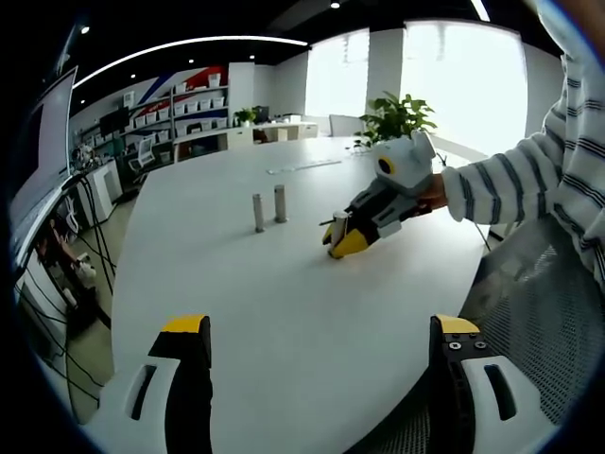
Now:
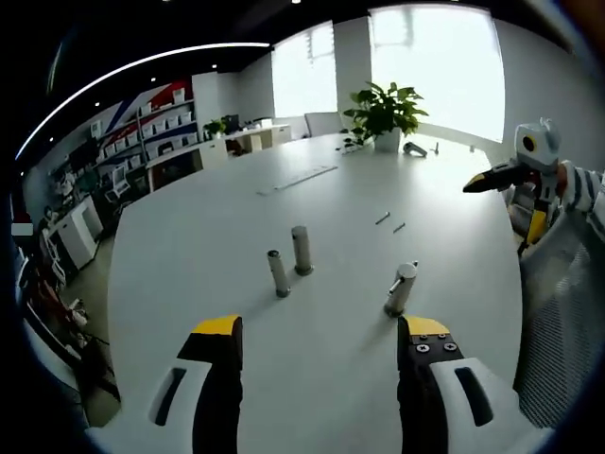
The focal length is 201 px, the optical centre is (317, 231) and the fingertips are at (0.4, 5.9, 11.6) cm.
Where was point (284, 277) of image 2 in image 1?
[262, 216]
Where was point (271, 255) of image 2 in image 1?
[255, 198]
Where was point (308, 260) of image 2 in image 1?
[284, 213]
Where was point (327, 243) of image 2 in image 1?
[308, 212]
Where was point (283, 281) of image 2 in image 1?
[260, 220]
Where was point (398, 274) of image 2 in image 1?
[333, 216]
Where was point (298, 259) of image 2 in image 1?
[276, 210]
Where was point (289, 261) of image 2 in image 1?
[270, 211]
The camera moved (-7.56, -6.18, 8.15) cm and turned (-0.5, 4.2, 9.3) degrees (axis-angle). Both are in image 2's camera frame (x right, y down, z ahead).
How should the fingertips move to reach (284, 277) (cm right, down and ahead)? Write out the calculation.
Match in image 1: (262, 216)
Lens distortion: small
Corrected for the turn = (262, 216) rotated by (0.5, -4.2, -9.3) degrees = (244, 224)
Disparity in y = 224 - 277 = -53 px
Pixels from centre = 224 - 231 = -7 px
Depth = (focal length * move down - pixels from centre * move ahead) / disparity = (201 * (-6.18) - (-7) * 8.15) / (-53) = (-1242.18 - (-57.05)) / (-53) = -1185.13 / (-53) = 22.4 cm
Right of the camera = (x - centre x) * depth / focal length = (284 - 317) * 22.4 / 201 = -3.7 cm
Down from the camera = (y - centre y) * depth / focal length = (277 - 231) * 22.4 / 201 = 5.1 cm
From the fingertips = (right, down, depth) - fingertips = (-3.7, 5.1, 22.4) - (0.4, 5.9, 11.6) = (-4.1, -0.8, 10.8) cm
Between the fingers? no
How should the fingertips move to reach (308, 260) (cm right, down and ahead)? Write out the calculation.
Match in image 1: (284, 213)
Lens distortion: small
Corrected for the turn = (284, 213) rotated by (0.5, -4.2, -9.3) degrees = (266, 218)
Disparity in x = 266 - 308 = -42 px
Pixels from centre = 266 - 317 = -51 px
Depth = (focal length * move right - pixels from centre * move ahead) / disparity = (201 * (-7.56) - (-51) * 8.15) / (-42) = (-1519.56 - (-415.65)) / (-42) = -1103.91 / (-42) = 26.3 cm
Right of the camera = (x - centre x) * depth / focal length = (308 - 317) * 26.3 / 201 = -1.2 cm
Down from the camera = (y - centre y) * depth / focal length = (260 - 231) * 26.3 / 201 = 3.8 cm
From the fingertips = (right, down, depth) - fingertips = (-1.2, 3.8, 26.3) - (0.4, 5.9, 11.6) = (-1.6, -2.1, 14.7) cm
Between the fingers? no
